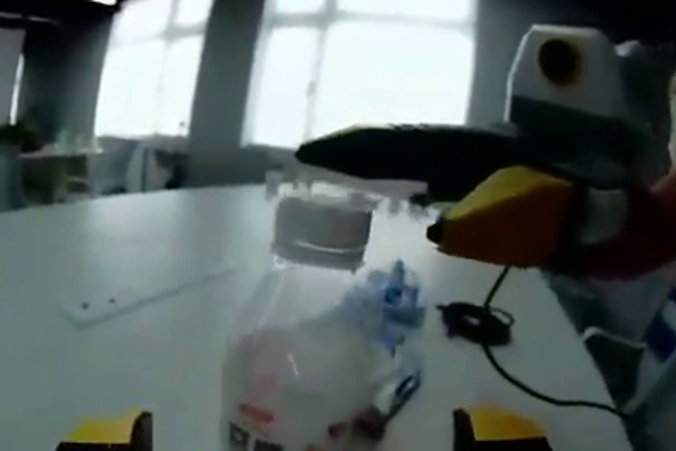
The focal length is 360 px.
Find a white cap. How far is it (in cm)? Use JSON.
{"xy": [321, 229], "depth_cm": 10.8}
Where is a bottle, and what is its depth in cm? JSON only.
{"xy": [299, 368], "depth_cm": 11.7}
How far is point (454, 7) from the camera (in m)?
1.889
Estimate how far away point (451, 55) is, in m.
2.014
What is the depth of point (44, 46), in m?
3.857
